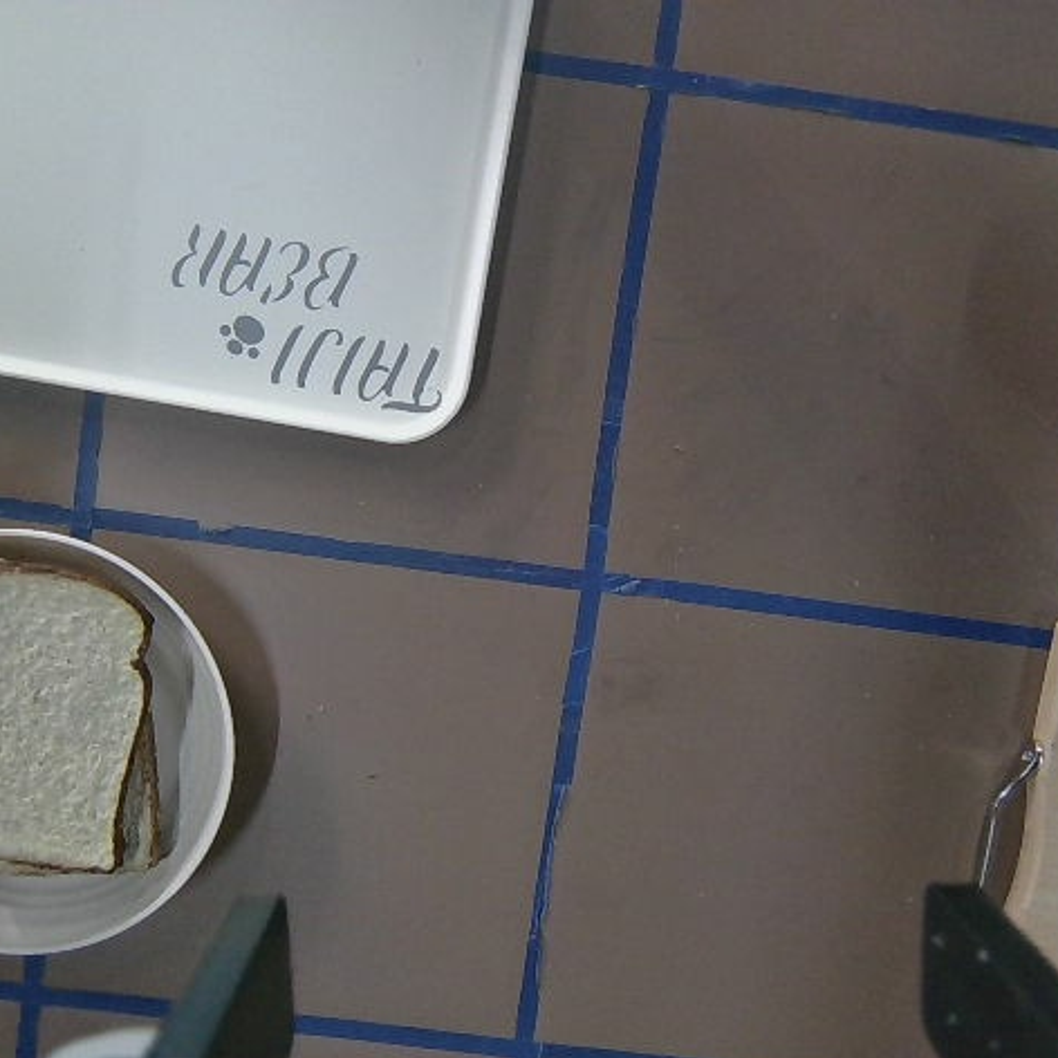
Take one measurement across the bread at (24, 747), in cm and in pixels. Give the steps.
True span ≈ 13.5 cm
Edge pixels: (4, 858), (57, 569)
Apparent span = √((57 - 4)² + (858 - 569)²) = 294 px
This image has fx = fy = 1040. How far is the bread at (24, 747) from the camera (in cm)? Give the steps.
Depth = focal length × true span / apparent span = 1040 × 13.5 / 294 = 47.8 cm
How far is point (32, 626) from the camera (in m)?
0.460
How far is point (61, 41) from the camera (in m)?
0.477
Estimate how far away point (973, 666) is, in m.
0.512
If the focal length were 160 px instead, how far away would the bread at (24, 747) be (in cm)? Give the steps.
Depth = focal length × true span / apparent span = 160 × 13.5 / 294 = 7.3 cm
